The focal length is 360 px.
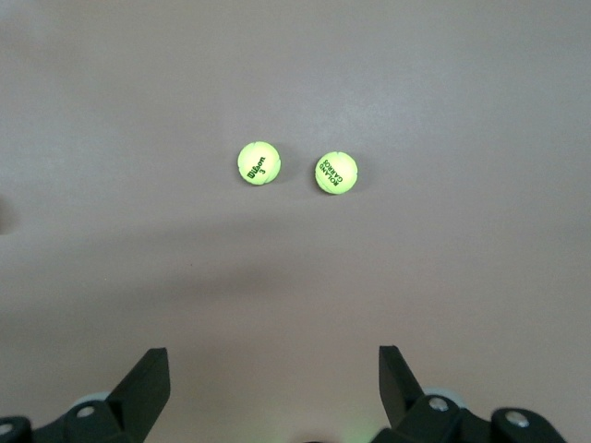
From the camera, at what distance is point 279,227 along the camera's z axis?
631mm

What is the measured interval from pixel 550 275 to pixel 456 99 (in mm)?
366

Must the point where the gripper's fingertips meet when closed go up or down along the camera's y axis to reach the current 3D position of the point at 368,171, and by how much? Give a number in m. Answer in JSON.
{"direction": "up", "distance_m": 0.149}

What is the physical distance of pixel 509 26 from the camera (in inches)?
22.71

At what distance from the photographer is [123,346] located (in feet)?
2.19

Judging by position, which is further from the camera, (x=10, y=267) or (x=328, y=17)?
(x=10, y=267)

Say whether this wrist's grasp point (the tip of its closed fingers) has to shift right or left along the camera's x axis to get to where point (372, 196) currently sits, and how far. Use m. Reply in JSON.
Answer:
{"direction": "right", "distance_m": 0.141}

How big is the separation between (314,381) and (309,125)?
47.4 cm

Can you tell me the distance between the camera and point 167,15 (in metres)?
0.57

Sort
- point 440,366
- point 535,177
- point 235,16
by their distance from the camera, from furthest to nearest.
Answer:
point 440,366 → point 535,177 → point 235,16

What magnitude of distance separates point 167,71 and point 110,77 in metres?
0.10

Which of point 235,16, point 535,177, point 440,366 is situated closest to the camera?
point 235,16

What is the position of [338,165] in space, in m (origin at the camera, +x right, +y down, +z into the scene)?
(0.063, -0.089, 0.554)

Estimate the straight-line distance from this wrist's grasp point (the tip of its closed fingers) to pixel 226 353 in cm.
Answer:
55.3

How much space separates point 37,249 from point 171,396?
0.37 metres

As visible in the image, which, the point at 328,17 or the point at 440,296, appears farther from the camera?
the point at 440,296

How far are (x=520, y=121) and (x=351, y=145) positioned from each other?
0.29m

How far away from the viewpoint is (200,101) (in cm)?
59.5

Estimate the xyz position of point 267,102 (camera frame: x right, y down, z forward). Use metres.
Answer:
(-0.051, -0.201, 0.596)

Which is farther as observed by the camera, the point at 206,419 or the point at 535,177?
the point at 206,419

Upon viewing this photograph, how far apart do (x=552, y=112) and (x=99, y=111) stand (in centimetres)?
76.6

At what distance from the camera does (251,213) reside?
62.7 centimetres

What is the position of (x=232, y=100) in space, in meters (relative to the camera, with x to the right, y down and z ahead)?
(-0.109, -0.205, 0.595)

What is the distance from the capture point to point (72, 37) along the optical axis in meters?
0.58

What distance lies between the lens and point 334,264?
643mm

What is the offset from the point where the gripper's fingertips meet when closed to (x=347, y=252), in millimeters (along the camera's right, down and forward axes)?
(100, -7, 475)

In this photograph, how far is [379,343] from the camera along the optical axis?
66.9 centimetres
